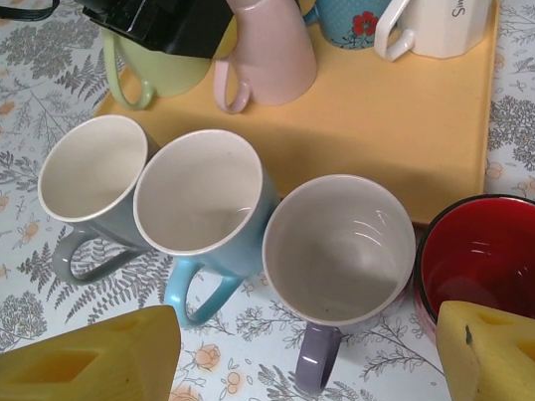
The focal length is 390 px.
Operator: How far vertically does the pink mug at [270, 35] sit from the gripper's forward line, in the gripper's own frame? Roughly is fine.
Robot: up: 4 centimetres
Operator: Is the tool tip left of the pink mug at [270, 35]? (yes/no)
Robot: no
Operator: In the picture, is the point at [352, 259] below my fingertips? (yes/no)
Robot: no
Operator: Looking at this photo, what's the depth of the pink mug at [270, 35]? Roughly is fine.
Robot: 32 centimetres
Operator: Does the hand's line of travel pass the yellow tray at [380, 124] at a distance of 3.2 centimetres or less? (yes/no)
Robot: no
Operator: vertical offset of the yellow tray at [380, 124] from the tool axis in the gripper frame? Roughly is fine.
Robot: down: 4 centimetres
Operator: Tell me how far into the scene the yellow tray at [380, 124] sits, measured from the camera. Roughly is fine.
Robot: 35 centimetres
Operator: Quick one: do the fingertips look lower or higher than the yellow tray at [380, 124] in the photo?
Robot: lower
